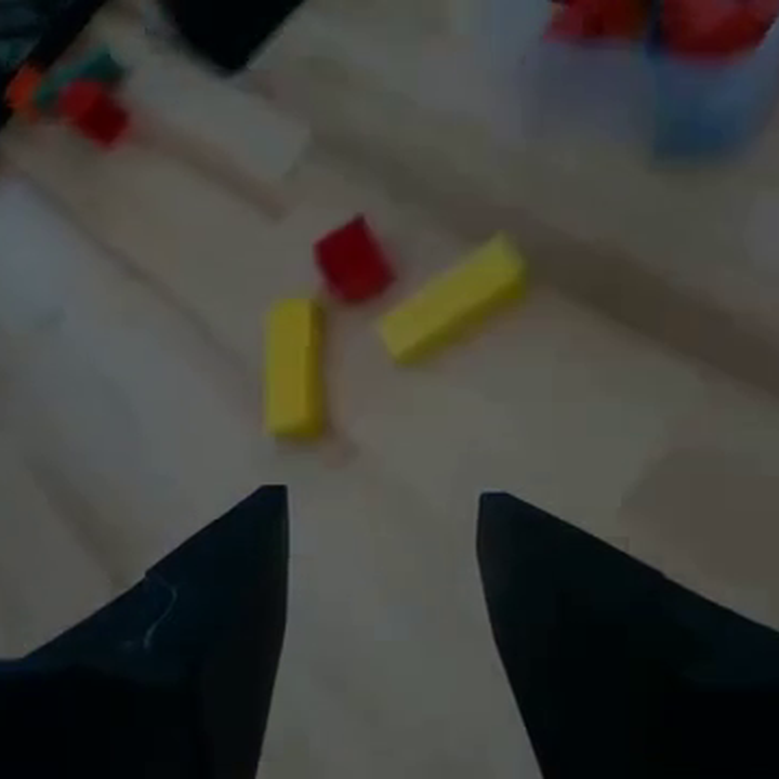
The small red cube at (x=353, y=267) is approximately 3.1 centimeters in width.
